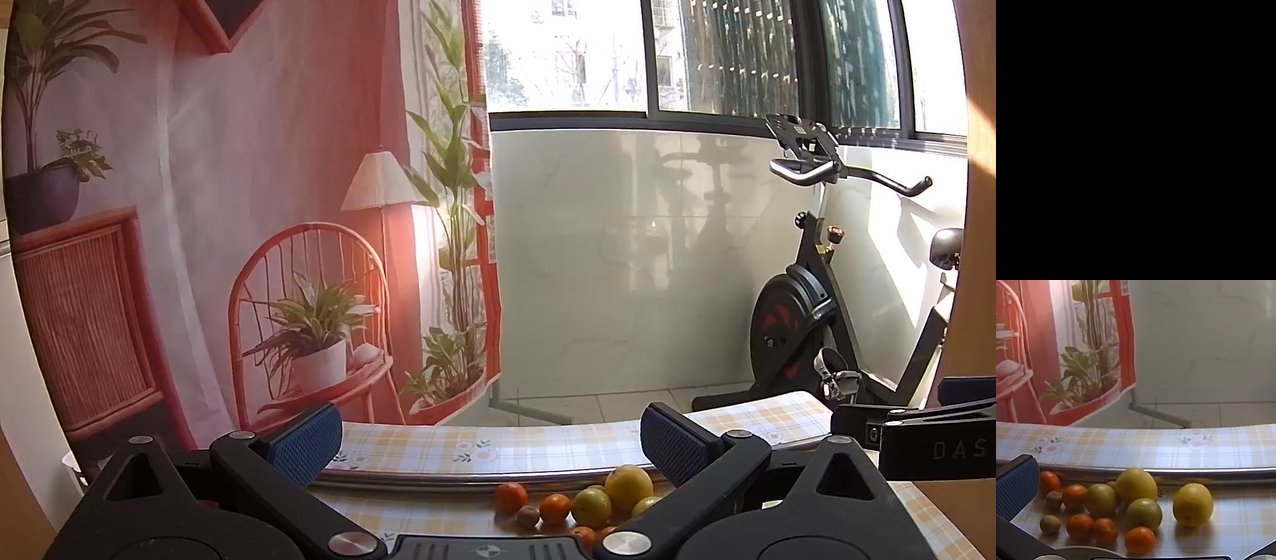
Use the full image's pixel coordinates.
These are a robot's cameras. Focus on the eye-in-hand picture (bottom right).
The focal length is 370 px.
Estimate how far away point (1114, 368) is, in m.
1.38
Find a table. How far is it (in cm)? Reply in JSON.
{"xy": [1254, 439], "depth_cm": 63.4}
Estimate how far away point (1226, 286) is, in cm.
148.2
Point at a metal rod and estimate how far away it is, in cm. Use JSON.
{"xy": [1215, 474], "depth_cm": 51.9}
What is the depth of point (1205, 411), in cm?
164.4
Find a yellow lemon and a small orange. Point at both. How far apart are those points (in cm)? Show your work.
Yellow lemon: at (1135, 485), depth ≈ 48.0 cm
Small orange: at (1050, 481), depth ≈ 51.8 cm
Gap in the image plane ≈ 13.1 cm
Depth gap = 51.8 - 48.0 = 3.8 cm
Straight-line distance = sqrt(gap in the image plane^2 + depth gap^2) = sqrt(13.1^2 + 3.8^2) = 13.6 cm
